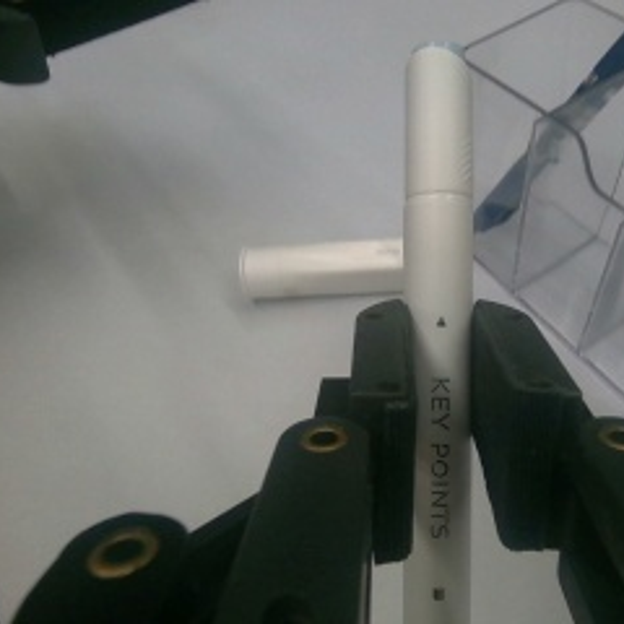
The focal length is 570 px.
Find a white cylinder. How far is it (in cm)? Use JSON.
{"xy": [323, 269], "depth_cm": 25.8}
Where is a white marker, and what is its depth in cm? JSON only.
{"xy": [438, 235], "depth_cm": 8.8}
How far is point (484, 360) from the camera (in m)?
0.09
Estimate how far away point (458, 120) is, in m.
0.09
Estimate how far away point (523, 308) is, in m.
0.26
